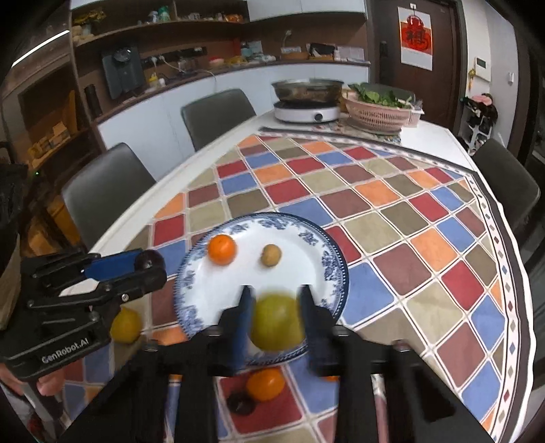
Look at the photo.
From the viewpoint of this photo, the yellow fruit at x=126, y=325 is 188 mm away.
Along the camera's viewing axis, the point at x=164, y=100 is 816 mm out.
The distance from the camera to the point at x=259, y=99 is 1498 mm.
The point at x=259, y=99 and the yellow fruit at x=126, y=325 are 1805 mm apart.
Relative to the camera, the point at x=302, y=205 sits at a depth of 348 mm.
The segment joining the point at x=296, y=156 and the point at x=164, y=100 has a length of 878 mm.
